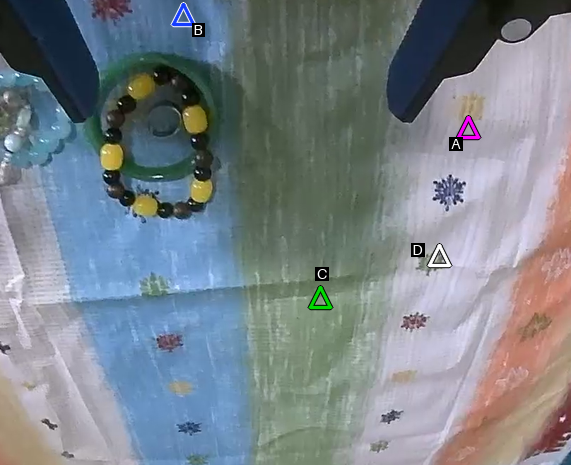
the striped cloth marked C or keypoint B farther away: the striped cloth marked C
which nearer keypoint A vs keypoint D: keypoint A
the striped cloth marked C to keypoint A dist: 14.7 cm
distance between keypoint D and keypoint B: 21.9 cm
